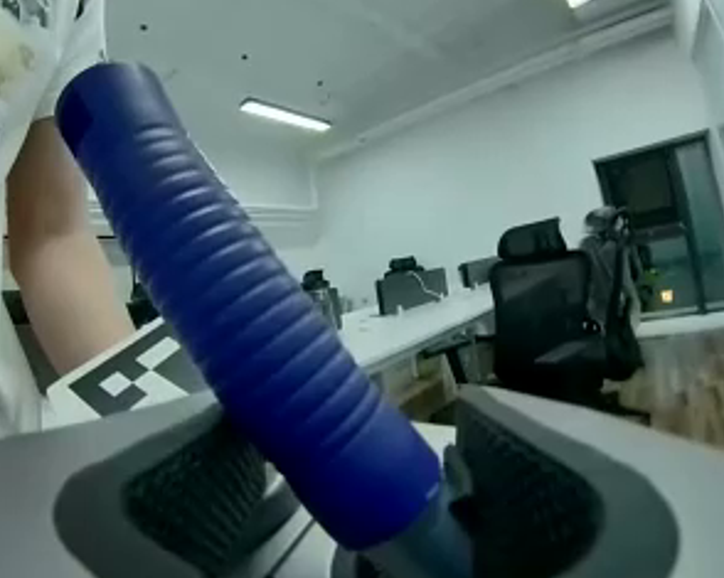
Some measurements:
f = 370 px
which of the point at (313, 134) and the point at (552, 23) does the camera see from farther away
the point at (313, 134)

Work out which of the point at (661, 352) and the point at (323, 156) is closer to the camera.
the point at (661, 352)

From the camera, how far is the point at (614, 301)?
1.68m

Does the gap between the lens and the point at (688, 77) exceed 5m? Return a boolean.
false

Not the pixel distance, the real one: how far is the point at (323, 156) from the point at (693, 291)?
4.95m

